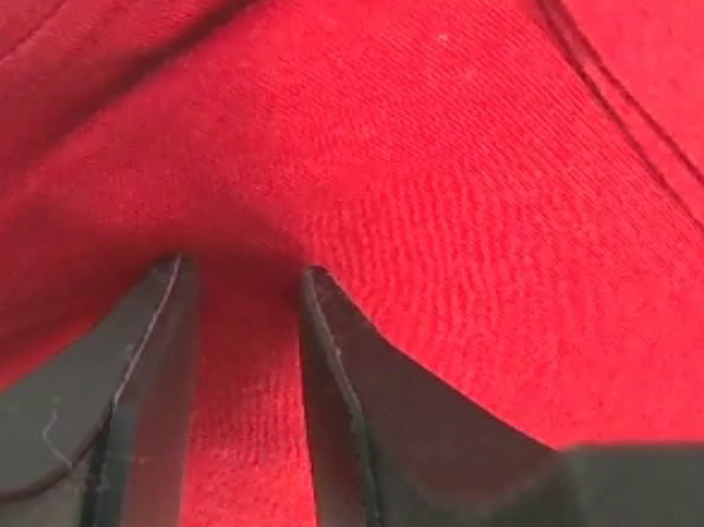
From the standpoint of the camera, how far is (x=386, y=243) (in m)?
0.150

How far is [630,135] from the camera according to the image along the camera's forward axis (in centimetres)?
14.6

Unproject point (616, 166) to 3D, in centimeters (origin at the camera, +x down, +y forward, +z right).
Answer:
(-1.5, 14.9, 4.0)

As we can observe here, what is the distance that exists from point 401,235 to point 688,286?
0.053 meters

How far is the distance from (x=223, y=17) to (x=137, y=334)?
4.5cm

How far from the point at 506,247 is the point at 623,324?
30mm

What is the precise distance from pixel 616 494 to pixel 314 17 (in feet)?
0.323

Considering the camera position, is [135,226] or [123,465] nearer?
[123,465]

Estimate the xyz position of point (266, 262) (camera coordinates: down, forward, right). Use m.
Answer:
(0.000, 0.148, -0.014)

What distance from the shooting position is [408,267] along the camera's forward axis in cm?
15.4

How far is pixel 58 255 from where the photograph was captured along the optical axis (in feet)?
0.443

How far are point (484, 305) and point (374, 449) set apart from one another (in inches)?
3.31

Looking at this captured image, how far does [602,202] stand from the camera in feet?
0.502

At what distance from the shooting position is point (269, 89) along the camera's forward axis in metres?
0.128

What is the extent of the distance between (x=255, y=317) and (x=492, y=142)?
4.7cm

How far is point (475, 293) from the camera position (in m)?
0.160

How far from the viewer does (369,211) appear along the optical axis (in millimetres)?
146

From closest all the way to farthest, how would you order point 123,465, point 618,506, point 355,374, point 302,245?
point 618,506
point 123,465
point 355,374
point 302,245

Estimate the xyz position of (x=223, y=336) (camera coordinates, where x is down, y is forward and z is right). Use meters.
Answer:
(0.012, 0.154, -0.021)

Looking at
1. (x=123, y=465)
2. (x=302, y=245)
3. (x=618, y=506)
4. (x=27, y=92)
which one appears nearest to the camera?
(x=618, y=506)

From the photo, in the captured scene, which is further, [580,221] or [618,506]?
[580,221]

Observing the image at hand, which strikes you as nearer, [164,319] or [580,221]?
[164,319]

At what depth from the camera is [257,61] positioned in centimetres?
12.5
